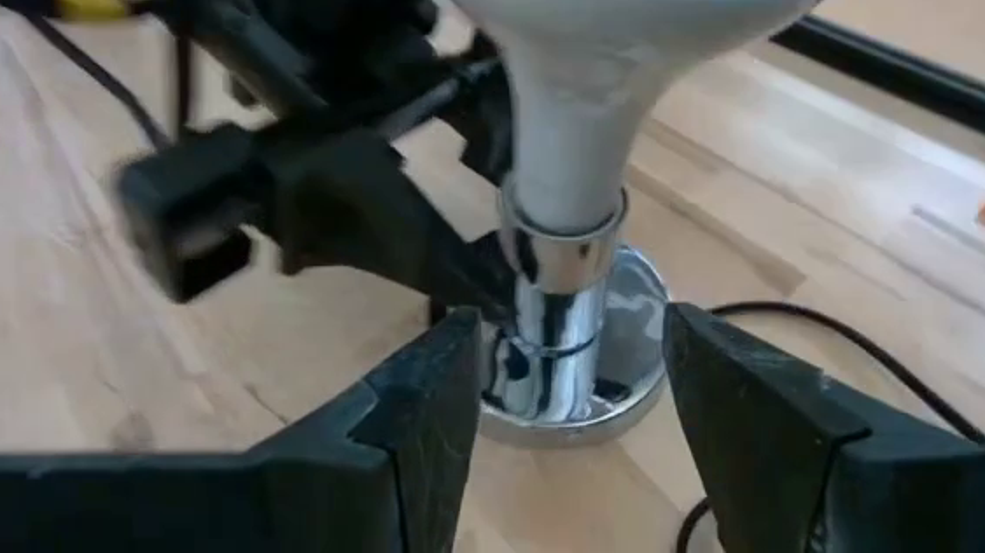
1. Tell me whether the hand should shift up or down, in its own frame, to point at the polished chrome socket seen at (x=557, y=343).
down
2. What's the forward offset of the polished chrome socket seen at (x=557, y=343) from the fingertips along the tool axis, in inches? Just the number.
2.8
